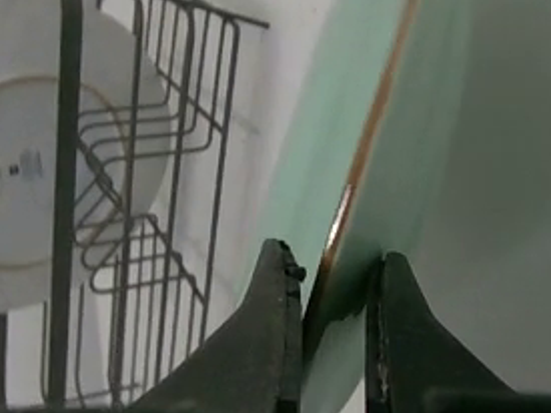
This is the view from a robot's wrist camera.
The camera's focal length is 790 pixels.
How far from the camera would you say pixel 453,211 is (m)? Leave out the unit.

0.29

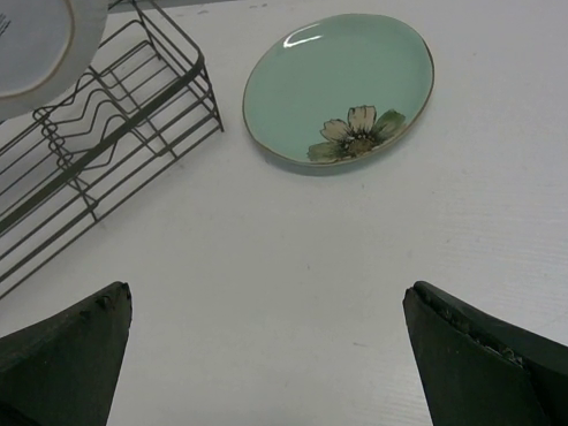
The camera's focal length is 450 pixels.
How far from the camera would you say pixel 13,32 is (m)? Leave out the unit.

0.36

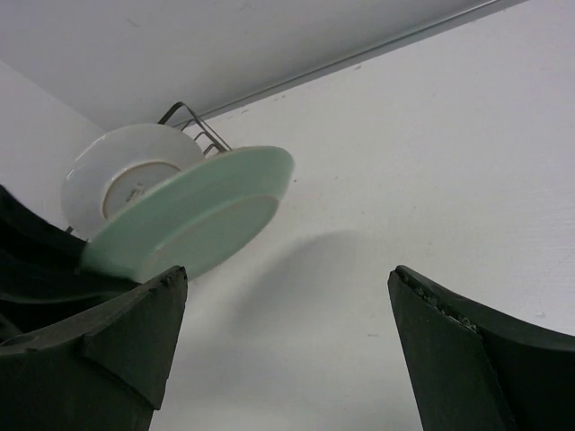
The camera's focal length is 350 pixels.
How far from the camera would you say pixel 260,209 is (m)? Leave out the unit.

0.29

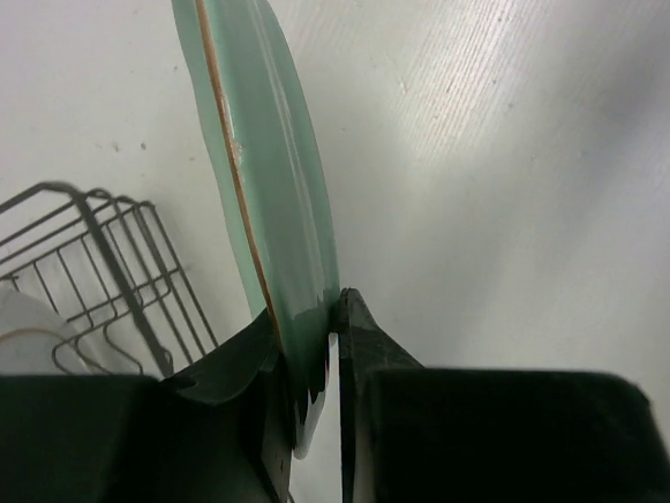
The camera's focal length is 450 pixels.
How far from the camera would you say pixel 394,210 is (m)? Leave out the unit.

0.33

